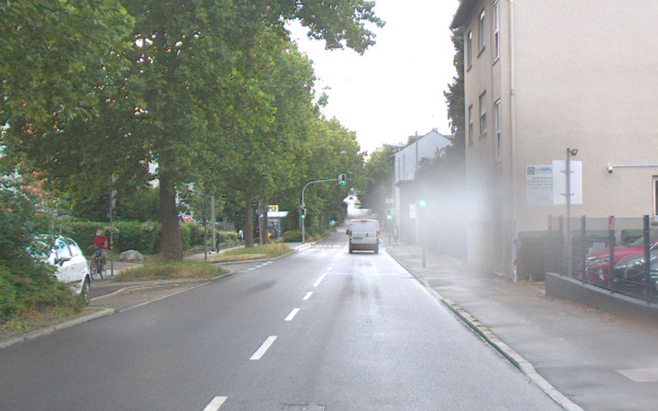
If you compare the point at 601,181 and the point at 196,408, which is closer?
the point at 196,408

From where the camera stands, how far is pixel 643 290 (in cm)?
1698

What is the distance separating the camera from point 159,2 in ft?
113

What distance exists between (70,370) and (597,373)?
5.96 meters

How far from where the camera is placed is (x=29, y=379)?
11772 mm

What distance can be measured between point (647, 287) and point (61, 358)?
8.94 meters

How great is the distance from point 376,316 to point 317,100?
55164 mm

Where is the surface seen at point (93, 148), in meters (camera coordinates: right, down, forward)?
(-7.75, -1.76, 36.00)

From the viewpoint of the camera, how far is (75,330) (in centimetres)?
1723

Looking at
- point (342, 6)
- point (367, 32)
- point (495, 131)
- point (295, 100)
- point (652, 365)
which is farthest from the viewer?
point (295, 100)

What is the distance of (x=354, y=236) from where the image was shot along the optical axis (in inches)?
2880

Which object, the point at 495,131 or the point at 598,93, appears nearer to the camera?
the point at 598,93

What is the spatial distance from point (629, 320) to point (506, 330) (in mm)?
2094

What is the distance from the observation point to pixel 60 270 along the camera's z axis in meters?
19.1

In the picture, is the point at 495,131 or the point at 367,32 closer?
the point at 495,131

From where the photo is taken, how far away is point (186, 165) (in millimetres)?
34312

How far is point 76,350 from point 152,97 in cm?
1925

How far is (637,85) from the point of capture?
32788mm

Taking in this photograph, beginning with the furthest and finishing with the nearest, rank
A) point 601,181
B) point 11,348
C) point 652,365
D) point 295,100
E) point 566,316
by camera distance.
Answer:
point 295,100
point 601,181
point 566,316
point 11,348
point 652,365

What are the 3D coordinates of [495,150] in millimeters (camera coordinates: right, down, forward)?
(5520, -1766, 35590)

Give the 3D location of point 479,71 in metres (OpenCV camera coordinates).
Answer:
(5.53, -4.68, 39.30)

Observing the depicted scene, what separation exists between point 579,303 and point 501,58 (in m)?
13.5

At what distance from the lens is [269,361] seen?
1329 centimetres
